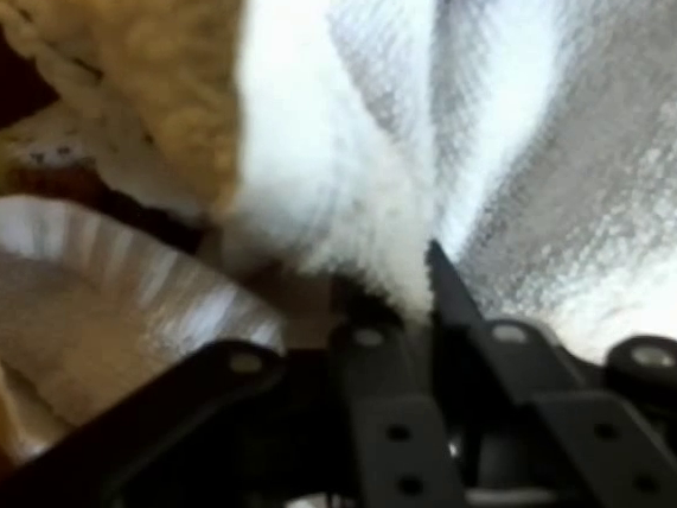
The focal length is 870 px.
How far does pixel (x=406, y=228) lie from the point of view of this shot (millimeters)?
137

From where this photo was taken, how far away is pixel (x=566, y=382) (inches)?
4.8

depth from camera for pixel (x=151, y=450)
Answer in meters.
0.101

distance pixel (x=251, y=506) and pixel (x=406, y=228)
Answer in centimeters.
4.7

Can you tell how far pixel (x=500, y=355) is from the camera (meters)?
0.127

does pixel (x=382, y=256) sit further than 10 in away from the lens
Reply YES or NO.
NO.

